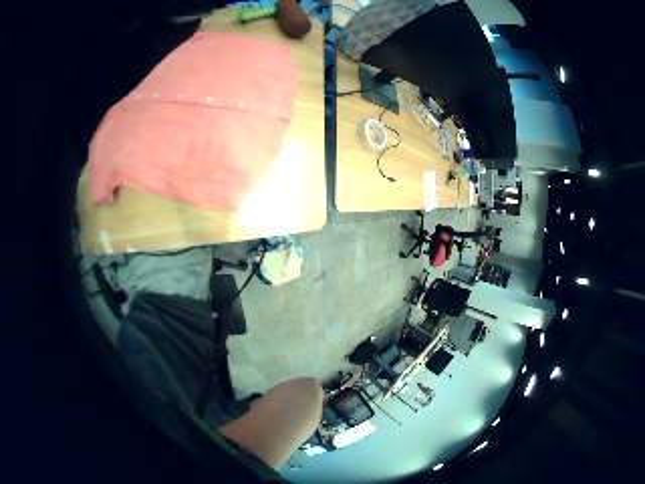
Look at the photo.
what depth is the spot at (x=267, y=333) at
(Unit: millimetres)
1209mm
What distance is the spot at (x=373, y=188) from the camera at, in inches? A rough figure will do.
22in
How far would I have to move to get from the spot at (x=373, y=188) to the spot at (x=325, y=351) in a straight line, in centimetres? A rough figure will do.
199cm
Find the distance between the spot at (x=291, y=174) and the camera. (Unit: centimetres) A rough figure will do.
37cm
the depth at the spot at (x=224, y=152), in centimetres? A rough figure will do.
27cm
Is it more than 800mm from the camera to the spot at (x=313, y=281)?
yep
